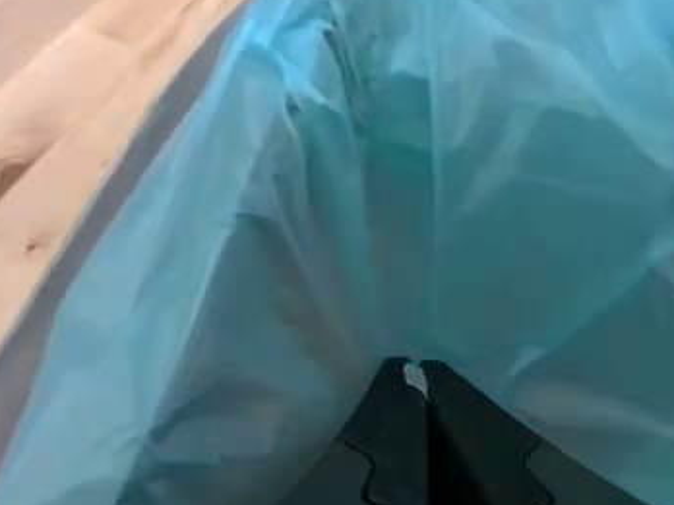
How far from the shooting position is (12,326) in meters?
0.289

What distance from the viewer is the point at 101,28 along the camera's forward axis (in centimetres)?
38.3

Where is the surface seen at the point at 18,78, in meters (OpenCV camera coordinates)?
(-0.174, -0.095, 0.355)

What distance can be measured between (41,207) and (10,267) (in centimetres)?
3.5

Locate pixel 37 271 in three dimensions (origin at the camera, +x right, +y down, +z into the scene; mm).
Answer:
(-142, 9, 303)

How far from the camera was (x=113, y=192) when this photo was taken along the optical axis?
332 millimetres

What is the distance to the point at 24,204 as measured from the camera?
0.320 meters

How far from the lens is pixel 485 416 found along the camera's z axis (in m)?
0.079

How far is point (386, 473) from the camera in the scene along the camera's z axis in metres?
0.064

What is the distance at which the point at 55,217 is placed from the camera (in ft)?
1.045

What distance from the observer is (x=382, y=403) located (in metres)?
0.084

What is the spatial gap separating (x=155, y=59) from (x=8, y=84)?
8.0 centimetres

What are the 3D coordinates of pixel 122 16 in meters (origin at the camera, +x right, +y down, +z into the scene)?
(-0.129, -0.143, 0.391)

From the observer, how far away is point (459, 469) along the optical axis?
72 millimetres
